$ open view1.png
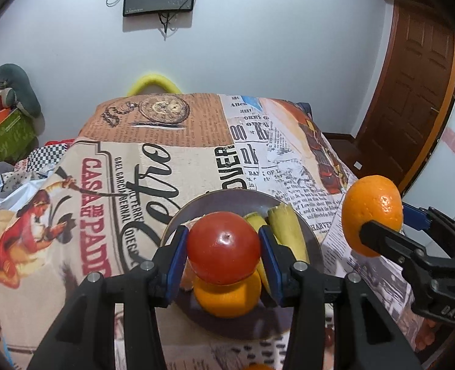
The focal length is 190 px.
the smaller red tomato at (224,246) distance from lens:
0.096 m.
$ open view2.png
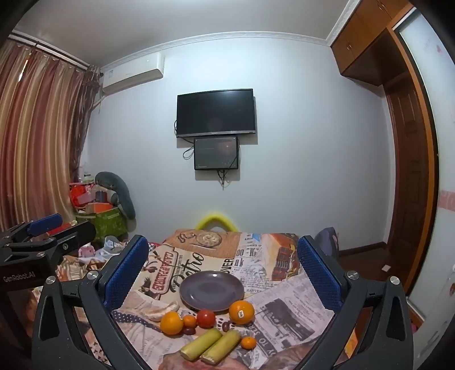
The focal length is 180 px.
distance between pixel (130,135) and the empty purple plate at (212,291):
1.761 m.
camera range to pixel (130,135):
1.654 m.
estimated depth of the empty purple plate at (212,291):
0.475 m.
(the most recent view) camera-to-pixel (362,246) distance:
1.476 m.
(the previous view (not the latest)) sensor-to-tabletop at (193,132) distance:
0.392 m.
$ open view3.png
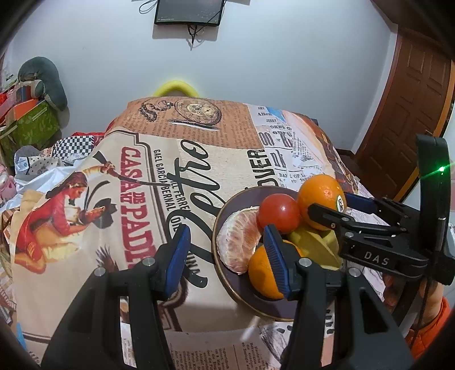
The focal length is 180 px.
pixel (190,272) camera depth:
0.162 m.
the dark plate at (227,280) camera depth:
0.150 m.
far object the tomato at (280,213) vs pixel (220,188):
Pixel (220,188).
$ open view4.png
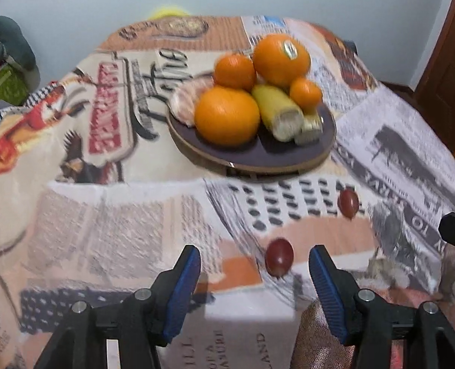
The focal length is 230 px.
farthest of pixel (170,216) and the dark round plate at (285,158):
The dark round plate at (285,158).
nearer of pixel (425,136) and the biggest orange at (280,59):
The biggest orange at (280,59).
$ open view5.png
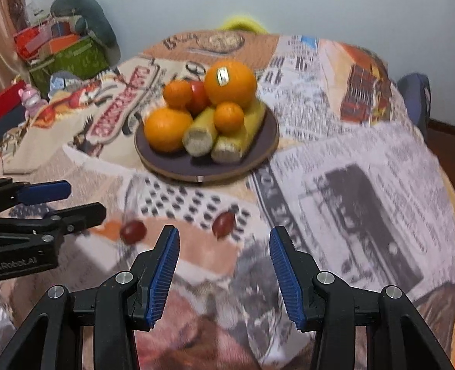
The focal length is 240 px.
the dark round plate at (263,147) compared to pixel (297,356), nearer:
Pixel (297,356).
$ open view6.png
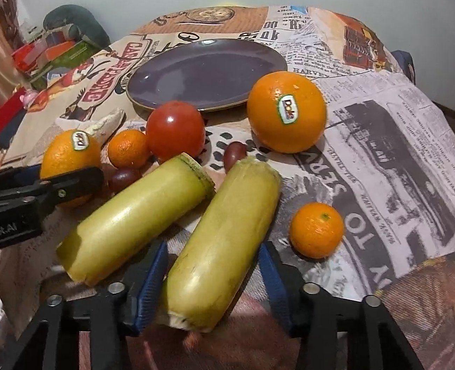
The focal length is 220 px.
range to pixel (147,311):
0.068 m.
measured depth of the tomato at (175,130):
0.146 m.
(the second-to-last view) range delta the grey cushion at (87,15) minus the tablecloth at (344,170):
0.770 m.
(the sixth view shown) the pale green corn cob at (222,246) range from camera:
0.100 m.
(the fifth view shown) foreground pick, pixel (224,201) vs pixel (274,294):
Pixel (274,294).
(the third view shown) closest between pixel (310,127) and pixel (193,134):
Pixel (193,134).
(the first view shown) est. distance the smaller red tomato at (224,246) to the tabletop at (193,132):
0.338 m.
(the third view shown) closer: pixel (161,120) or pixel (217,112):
Pixel (161,120).
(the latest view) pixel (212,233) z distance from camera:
0.104 m.
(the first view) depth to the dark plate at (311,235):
0.226 m.
